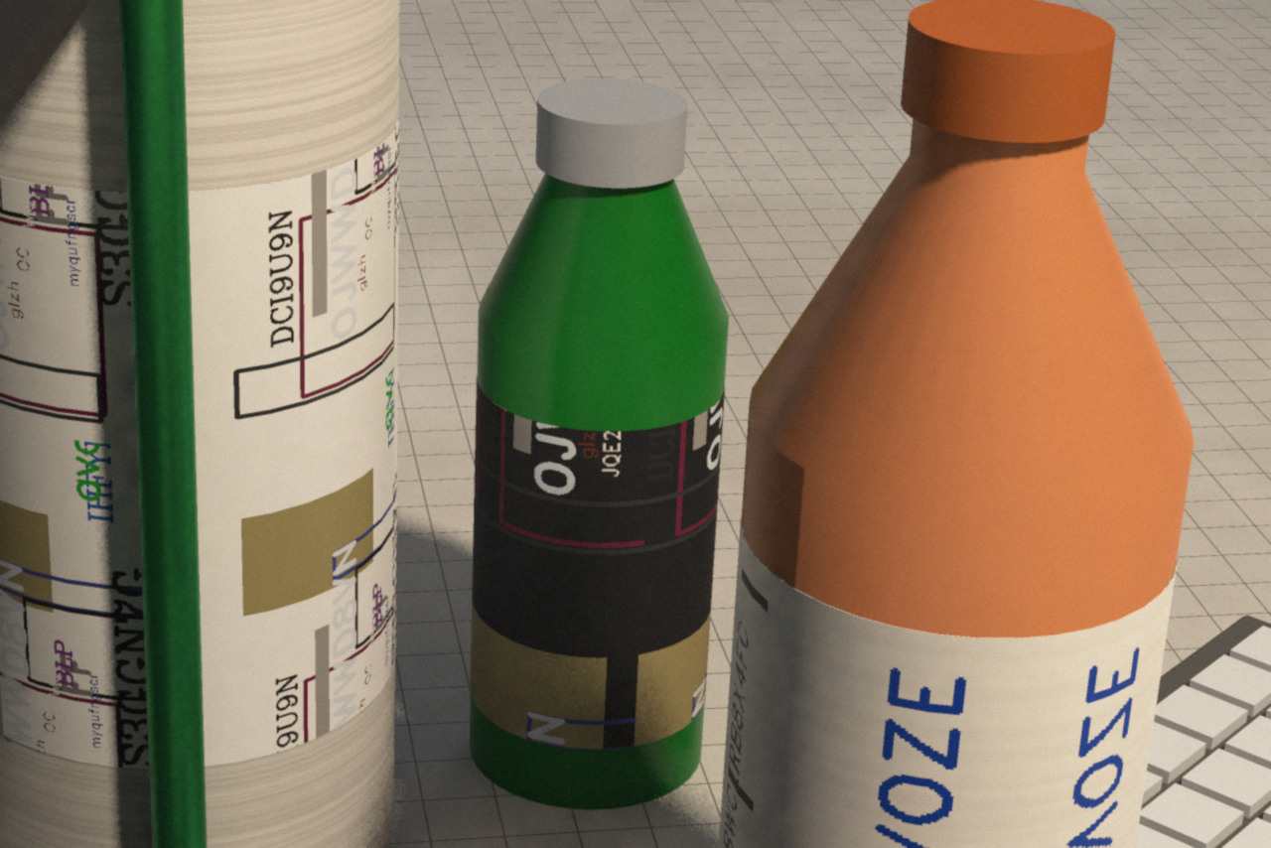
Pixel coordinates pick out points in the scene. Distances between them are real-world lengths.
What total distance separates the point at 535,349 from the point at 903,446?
6.09 inches

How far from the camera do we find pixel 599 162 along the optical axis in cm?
51.2

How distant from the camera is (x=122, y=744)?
492 mm

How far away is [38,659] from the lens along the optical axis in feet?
1.606

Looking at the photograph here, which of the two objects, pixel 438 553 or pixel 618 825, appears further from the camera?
pixel 438 553

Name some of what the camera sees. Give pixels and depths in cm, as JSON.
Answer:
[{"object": "bottle", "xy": [597, 464], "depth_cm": 52.7}]

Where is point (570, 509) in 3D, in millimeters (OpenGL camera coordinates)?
(-13, -17, -532)

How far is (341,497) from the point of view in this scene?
1.611ft

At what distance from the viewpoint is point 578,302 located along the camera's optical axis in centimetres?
51.8

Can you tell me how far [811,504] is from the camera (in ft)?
1.273

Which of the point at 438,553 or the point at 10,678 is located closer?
the point at 10,678

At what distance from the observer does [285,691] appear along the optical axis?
19.58 inches

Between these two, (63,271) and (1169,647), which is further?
(1169,647)

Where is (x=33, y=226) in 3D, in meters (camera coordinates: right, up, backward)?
(-0.104, 0.034, -0.452)

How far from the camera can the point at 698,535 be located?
0.546m

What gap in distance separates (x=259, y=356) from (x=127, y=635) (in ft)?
0.196

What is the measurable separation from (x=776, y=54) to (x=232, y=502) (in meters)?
0.644

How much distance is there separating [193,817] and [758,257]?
420mm
